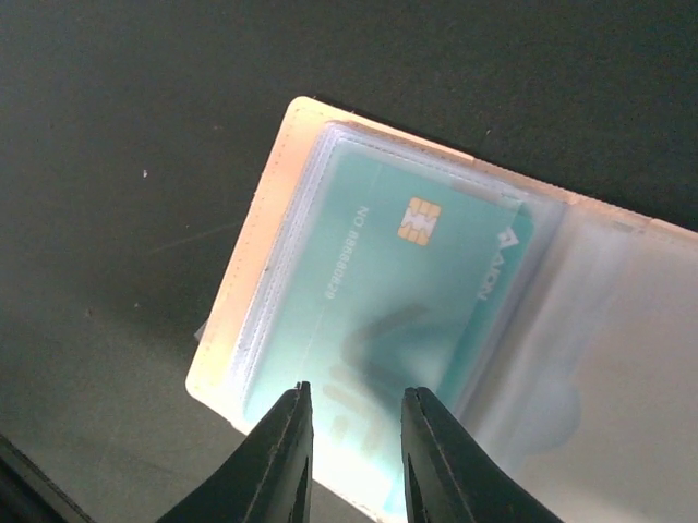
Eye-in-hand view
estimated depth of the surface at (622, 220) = 0.10 metres.
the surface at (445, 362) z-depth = 0.11 metres.
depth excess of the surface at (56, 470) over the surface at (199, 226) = 0.03 metres.
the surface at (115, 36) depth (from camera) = 0.17 metres.
